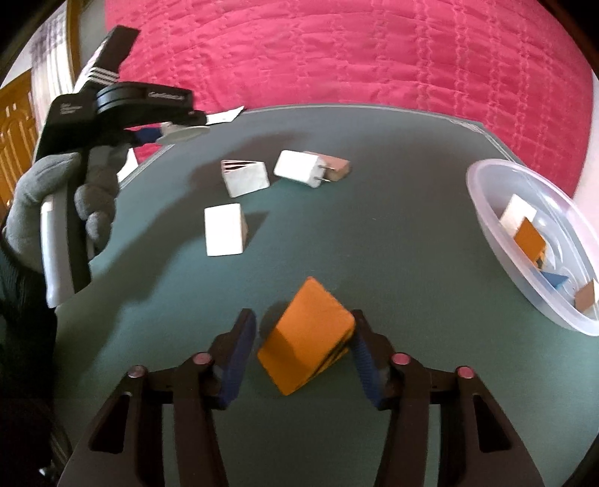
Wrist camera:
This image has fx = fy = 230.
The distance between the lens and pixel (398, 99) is 43.1 centimeters.
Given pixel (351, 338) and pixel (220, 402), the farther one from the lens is pixel (351, 338).
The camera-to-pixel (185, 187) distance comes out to 27.4 centimeters.
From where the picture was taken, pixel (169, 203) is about 25.2 centimeters away.
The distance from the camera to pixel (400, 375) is 6.7 centimeters.
